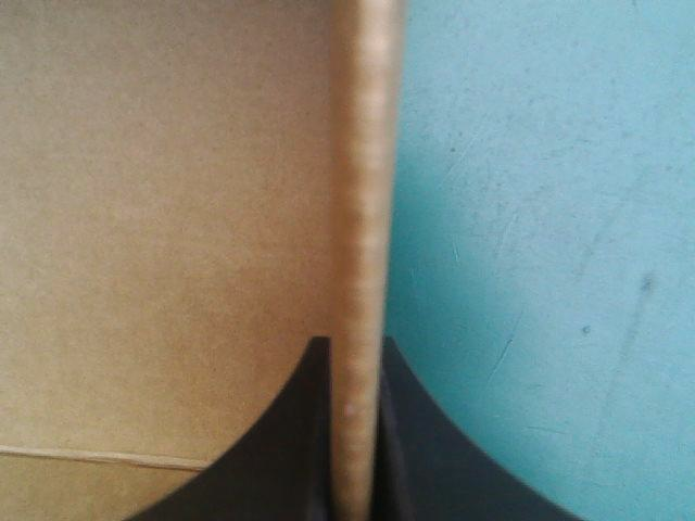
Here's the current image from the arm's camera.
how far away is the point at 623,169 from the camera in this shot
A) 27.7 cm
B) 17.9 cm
A
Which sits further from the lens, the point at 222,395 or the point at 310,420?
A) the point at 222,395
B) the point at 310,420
A
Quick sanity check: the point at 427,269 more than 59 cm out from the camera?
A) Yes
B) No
B
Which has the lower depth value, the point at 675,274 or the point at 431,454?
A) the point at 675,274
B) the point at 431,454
B
